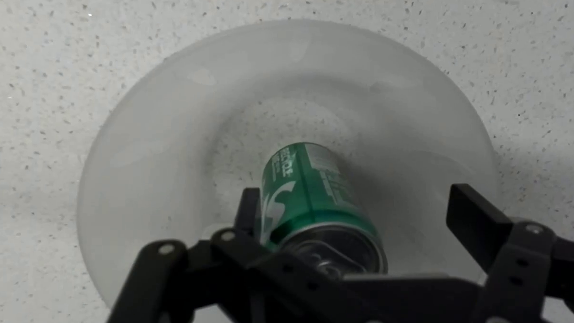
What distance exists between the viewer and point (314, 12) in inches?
8.45

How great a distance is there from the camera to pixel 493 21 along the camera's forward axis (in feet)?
0.73

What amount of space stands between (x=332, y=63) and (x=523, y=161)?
0.19 m

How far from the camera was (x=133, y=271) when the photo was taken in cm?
9.9

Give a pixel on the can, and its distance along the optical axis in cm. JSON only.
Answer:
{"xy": [304, 193], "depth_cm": 16.8}

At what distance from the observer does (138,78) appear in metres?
0.22

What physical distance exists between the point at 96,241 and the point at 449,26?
0.23 meters

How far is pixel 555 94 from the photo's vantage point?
0.795ft

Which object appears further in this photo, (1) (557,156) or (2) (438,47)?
(1) (557,156)

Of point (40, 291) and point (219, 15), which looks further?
point (40, 291)

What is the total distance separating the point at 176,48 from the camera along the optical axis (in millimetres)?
217

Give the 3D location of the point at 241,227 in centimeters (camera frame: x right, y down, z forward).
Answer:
(-1.7, 2.4, 12.6)

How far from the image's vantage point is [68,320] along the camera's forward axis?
0.28 metres

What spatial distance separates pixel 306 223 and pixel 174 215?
5.09 inches

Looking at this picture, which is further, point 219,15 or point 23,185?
point 23,185

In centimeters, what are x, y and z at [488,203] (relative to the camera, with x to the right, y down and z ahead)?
(7.8, 1.6, 13.5)

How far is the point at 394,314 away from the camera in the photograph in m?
0.08

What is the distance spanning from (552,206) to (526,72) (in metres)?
0.11
